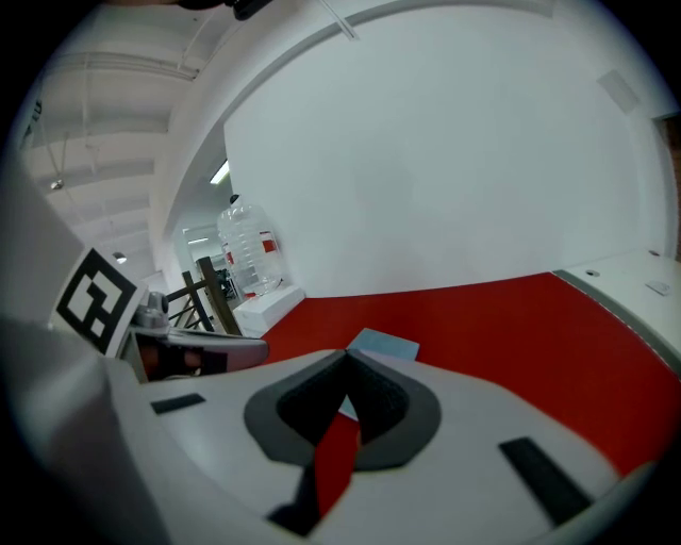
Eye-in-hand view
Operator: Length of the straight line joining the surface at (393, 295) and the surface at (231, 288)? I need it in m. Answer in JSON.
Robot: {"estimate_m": 5.643}
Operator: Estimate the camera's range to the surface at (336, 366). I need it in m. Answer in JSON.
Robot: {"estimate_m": 0.094}
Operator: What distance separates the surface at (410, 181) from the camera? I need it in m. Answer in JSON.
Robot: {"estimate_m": 0.512}
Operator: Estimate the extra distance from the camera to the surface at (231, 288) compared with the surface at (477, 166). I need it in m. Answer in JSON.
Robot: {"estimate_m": 4.278}
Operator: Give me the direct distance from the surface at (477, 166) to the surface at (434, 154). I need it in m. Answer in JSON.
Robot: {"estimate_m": 0.157}
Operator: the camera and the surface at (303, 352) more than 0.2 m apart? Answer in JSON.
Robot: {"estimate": true}
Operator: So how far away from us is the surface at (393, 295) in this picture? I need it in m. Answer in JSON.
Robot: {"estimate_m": 0.648}
